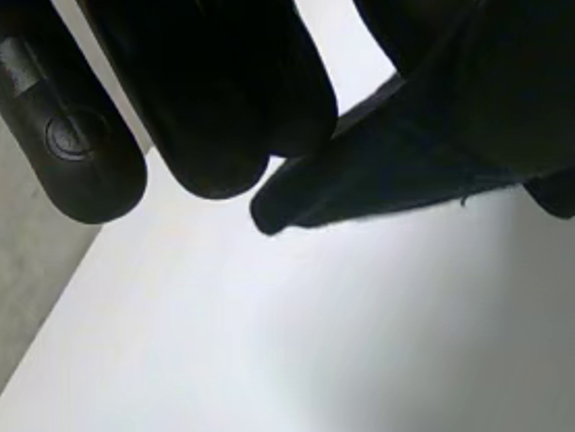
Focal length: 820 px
closest between the spot at <565, 289> and the spot at <52, 395>: spot at <565, 289>
the spot at <501, 416> camera range (cm): 19
greater camera distance (the spot at <461, 343>, the spot at <98, 393>): spot at <98, 393>
